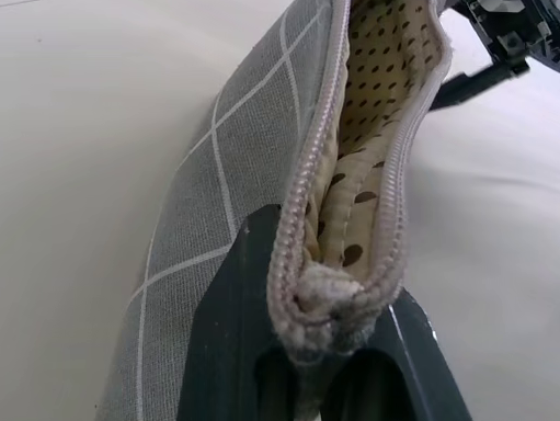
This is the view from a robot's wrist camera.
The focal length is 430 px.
[request] Relative to the camera, is the point at (55, 14) farther off than the point at (90, 230)? Write 1 for yes and 0 for no.
[reply] 1
[request] Tell me the distance from the viewpoint to the point at (406, 45). A rough figure will do.
[reply] Approximately 15 cm.
[request] What's the range from the camera to the point at (68, 188)? A rough figure will do.
[reply] It's about 17 cm away.
[request] Depth of the point at (171, 146) from the viewer? A rough figure will do.
[reply] About 21 cm from the camera.
[request] Say the depth of the point at (553, 304). A rough figure will do.
[reply] Looks like 24 cm.
[request] What's the distance to the point at (227, 170) from the camera position? A rough figure will do.
[reply] Its depth is about 12 cm.
[request] What's the spatial distance between the point at (55, 14) and the point at (553, 304)? A rough figure will do.
[reply] Close to 33 cm.
